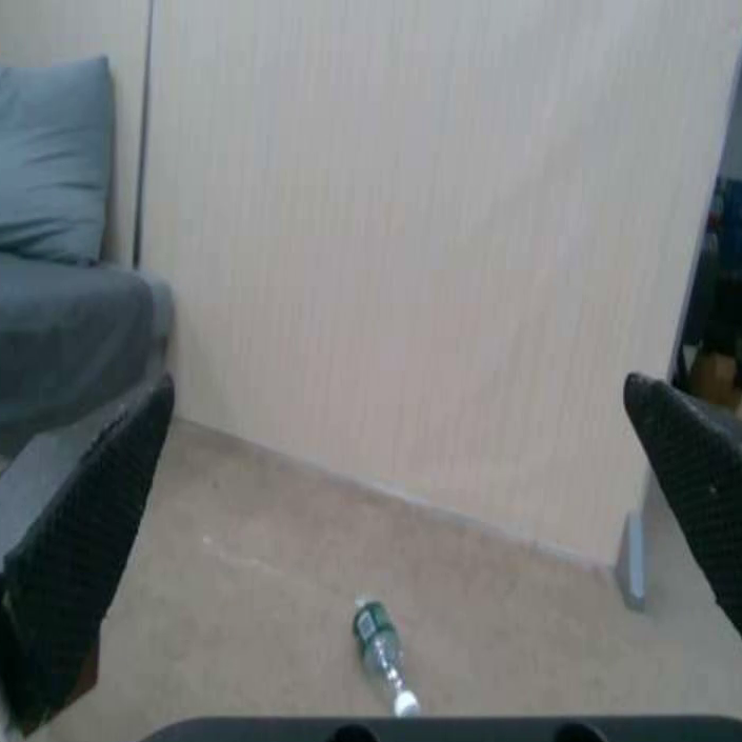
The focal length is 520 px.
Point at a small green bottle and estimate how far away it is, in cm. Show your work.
Pixel: (381, 647)
Edge pixels: (363, 665), (404, 652)
Size in pixels = √((404 − 363)² + (665 − 652)²) = 43 px
Real size ≈ 6.1 cm
Depth = focal length × real size / size in pixels = 520 × 6.1 / 43 = 73.8 cm
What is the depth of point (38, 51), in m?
1.390
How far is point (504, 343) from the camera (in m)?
1.136
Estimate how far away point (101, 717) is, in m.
0.587
